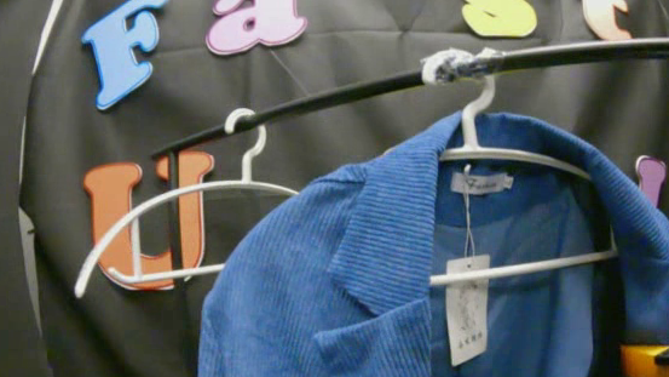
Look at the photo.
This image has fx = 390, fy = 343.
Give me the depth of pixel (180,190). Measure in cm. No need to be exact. It's 33 cm away.
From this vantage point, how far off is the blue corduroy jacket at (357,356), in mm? I'd say 210 mm.
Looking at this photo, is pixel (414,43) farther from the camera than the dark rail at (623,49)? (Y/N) Y
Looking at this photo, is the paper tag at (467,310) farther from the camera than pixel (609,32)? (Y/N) N
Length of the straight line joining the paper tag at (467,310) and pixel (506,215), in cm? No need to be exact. Roughly 8 cm in a straight line.
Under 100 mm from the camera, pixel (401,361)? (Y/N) N
